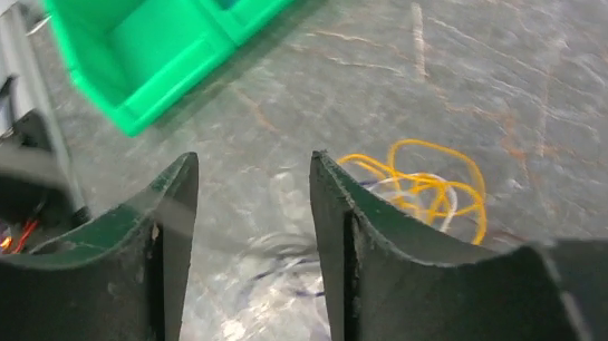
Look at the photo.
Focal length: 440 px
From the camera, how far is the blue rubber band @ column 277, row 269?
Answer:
I'd say 0.305 m.
